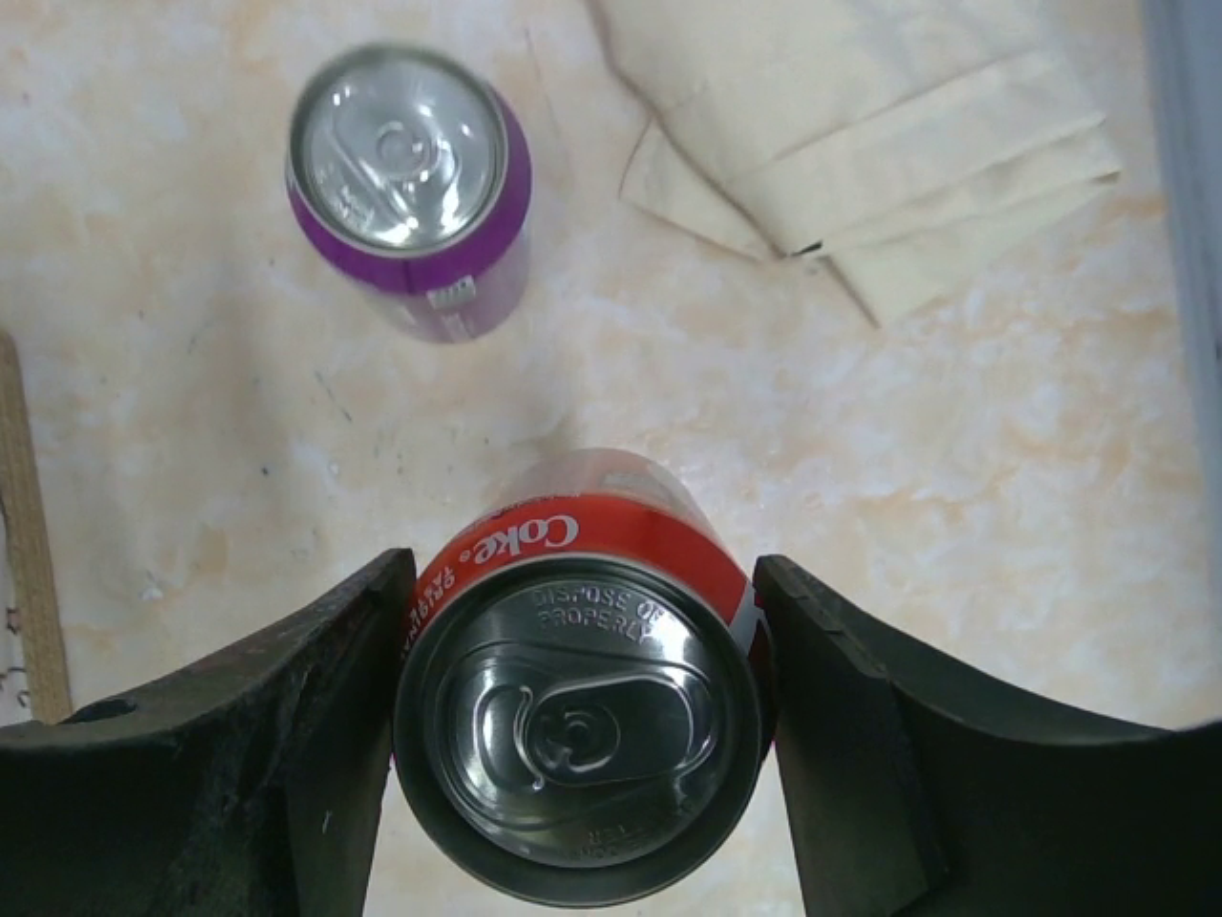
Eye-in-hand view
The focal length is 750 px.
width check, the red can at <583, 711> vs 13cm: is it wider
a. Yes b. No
b.
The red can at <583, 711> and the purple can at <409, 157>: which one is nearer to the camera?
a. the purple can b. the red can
b.
